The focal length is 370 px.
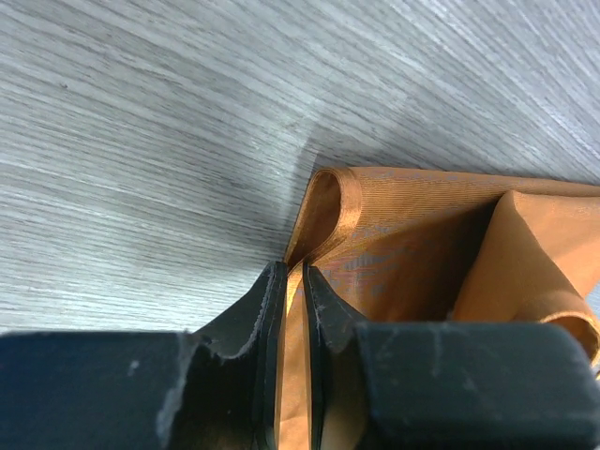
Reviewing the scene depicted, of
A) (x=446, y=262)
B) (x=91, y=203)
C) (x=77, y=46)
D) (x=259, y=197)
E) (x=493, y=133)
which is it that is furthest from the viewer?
(x=446, y=262)

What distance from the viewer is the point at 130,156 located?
110 millimetres

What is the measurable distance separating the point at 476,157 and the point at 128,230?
0.483 ft

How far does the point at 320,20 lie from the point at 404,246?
4.03 inches

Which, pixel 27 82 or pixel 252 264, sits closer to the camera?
pixel 27 82

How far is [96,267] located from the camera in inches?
4.89

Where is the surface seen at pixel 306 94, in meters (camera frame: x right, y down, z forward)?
(0.002, -0.043, 0.120)

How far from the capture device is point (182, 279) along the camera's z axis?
141 mm

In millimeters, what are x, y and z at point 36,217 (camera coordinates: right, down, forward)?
(-79, -3, 109)

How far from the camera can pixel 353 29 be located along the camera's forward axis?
0.376 feet

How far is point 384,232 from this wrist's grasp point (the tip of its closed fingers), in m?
0.044

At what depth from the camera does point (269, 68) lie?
0.111 meters

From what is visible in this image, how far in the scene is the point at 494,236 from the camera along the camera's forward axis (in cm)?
16.6

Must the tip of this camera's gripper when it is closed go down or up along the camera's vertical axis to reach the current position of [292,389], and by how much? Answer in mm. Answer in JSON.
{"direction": "down", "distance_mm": 66}

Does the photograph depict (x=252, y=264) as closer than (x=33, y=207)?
No

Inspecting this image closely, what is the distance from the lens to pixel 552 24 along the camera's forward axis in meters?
0.142

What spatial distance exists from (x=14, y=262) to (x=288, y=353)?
0.382 feet

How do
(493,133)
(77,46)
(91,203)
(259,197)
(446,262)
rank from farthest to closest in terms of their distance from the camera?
(446,262) > (493,133) > (259,197) > (91,203) > (77,46)

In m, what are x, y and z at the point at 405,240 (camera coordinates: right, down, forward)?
(0.048, 0.006, 0.168)

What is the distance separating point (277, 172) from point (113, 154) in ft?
0.173

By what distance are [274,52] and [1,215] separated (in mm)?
92

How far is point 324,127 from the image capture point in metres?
0.129

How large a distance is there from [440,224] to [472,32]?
0.079m

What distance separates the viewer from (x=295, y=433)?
207 mm

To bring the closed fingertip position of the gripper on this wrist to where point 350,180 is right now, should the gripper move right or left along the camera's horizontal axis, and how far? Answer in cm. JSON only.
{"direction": "right", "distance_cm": 2.1}

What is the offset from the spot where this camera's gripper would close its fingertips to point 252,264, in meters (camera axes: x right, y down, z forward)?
(-0.016, -0.003, 0.000)
